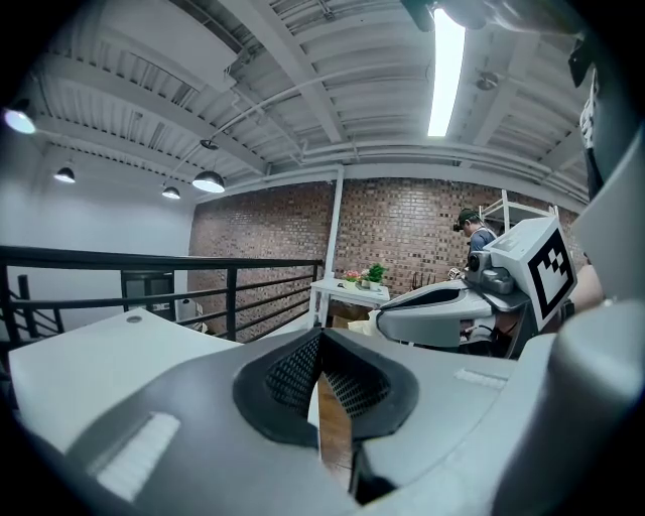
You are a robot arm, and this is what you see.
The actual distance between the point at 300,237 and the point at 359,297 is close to 5.5 feet.
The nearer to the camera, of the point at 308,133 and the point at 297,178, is the point at 308,133.
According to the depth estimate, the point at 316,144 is 7.8 feet from the camera.
